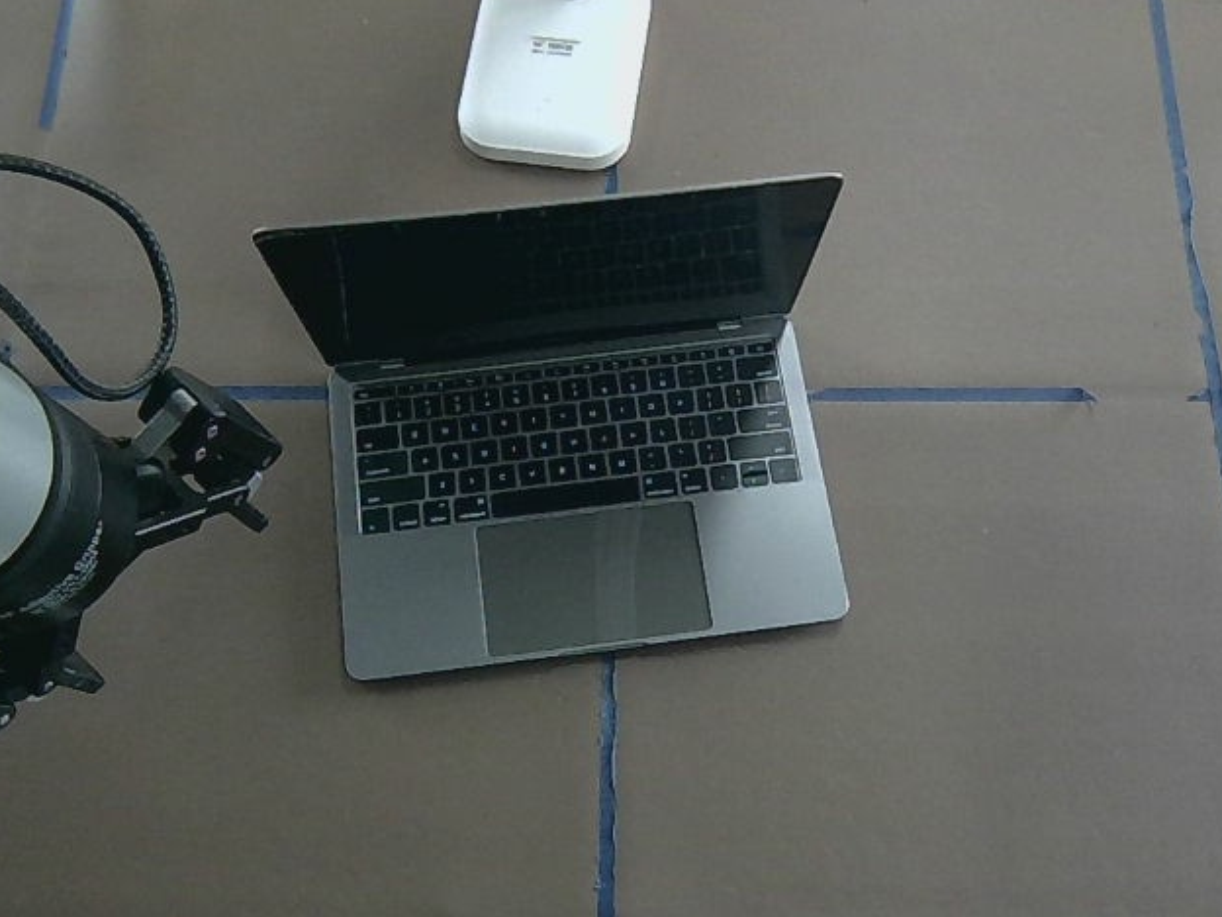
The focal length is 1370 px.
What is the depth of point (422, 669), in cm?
82.8
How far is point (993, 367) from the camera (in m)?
0.902
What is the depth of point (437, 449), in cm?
86.8
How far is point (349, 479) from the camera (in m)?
0.865
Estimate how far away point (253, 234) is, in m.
0.907
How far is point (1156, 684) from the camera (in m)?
0.829
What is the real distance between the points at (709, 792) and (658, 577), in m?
0.135
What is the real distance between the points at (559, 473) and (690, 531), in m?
0.091
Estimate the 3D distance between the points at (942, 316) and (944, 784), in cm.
31.9
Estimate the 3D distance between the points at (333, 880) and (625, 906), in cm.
16.8
